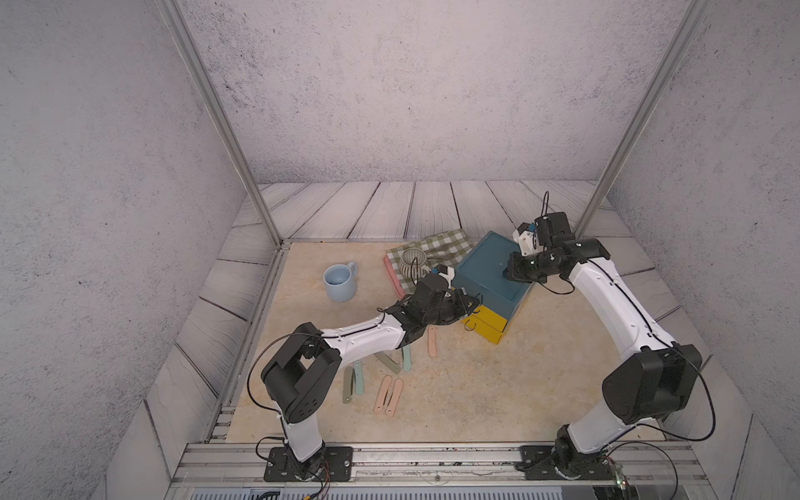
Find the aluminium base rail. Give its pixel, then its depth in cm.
(662, 464), 76.0 cm
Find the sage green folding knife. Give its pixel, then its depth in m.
(349, 372), 0.892 m
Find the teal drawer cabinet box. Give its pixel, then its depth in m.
(486, 264), 0.868 m
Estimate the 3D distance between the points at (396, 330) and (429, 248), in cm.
62.4
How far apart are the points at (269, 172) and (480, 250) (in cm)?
73.5
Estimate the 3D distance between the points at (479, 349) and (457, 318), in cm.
24.8
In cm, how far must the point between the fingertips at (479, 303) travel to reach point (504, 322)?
9.1
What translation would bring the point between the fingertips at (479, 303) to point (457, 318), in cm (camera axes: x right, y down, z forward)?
-6.9, 2.7, -7.2
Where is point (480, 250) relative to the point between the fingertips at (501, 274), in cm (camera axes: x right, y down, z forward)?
-4.3, -6.8, 6.6
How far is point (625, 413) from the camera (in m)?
0.47
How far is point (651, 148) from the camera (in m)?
0.88
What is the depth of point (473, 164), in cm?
103.5
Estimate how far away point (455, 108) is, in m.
0.90
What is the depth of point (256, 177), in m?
1.06
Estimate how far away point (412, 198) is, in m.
1.13
